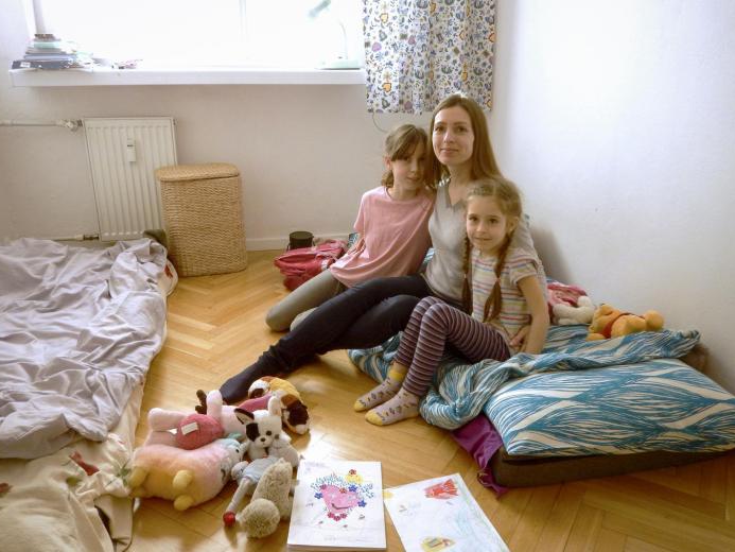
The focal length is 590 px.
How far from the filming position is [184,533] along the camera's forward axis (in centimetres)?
135

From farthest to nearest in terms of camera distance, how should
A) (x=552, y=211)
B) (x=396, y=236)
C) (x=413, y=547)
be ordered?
(x=552, y=211)
(x=396, y=236)
(x=413, y=547)

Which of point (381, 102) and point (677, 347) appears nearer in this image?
point (677, 347)

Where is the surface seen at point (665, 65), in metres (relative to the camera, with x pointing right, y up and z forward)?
(0.95, 0.67, 1.88)

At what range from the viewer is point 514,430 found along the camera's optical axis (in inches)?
58.2

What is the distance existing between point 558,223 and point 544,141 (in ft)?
1.22

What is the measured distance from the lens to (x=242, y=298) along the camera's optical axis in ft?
8.68

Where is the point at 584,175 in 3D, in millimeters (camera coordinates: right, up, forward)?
(850, 392, 2305)

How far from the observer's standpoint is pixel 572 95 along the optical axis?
2354 mm

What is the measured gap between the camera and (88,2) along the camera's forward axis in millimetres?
2868

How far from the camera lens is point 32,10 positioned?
2.77m

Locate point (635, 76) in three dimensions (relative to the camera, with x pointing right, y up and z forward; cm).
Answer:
(91, 68, 201)

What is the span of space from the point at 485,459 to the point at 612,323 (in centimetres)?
70

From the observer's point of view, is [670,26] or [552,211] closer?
[670,26]

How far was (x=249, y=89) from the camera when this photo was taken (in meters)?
3.02

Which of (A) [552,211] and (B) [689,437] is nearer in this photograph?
(B) [689,437]

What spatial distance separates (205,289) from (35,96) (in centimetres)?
122

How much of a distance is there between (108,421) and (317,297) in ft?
3.09

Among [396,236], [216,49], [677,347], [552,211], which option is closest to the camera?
[677,347]

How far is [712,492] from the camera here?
1517 millimetres

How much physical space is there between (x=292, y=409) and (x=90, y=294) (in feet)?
3.42

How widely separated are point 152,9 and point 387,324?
213cm

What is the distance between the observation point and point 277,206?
324 centimetres
